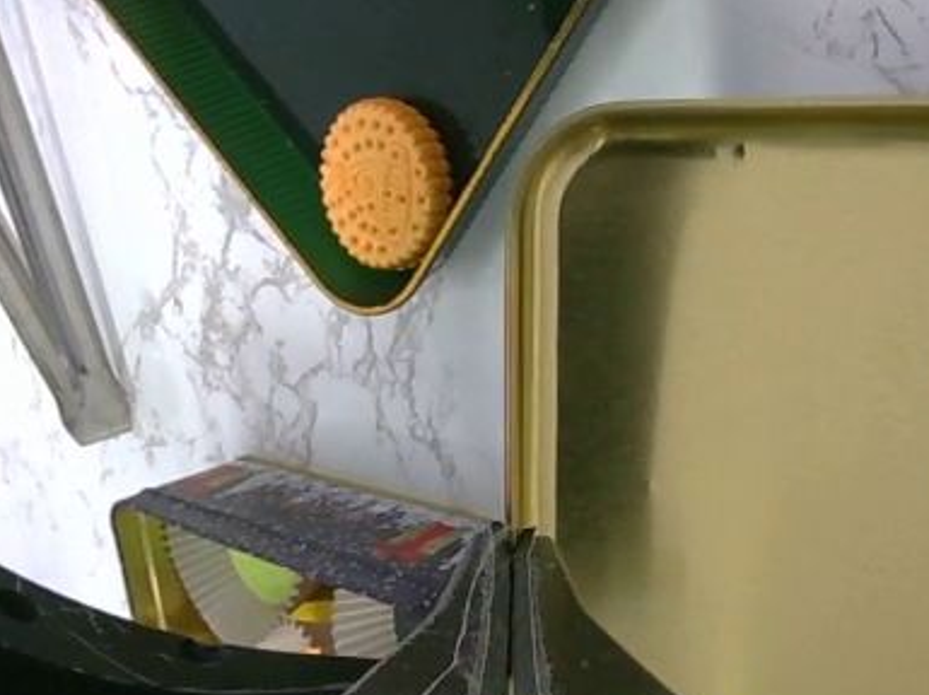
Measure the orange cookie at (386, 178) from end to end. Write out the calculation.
Real size ≈ 4.7 cm
Endpoints: (386, 100), (386, 269)
Size in the image = 269 - 100 = 169 px
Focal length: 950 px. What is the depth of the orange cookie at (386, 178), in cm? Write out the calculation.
Depth = focal length * real size / size in the image = 950 * 4.7 / 169 = 26.4 cm
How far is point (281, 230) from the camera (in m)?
0.290
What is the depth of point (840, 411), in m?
0.151
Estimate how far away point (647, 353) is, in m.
0.150
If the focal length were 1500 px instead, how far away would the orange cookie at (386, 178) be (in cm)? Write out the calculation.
Depth = focal length * real size / size in the image = 1500 * 4.7 / 169 = 41.7 cm
